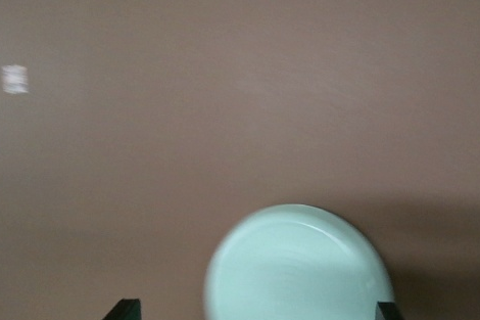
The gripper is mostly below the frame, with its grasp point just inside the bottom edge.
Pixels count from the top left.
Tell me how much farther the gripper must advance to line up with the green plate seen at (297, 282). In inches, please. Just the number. 8.0
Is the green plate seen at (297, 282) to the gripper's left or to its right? right
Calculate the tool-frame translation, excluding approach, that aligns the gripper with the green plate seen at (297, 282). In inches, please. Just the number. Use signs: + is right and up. [0.9, -2.8]
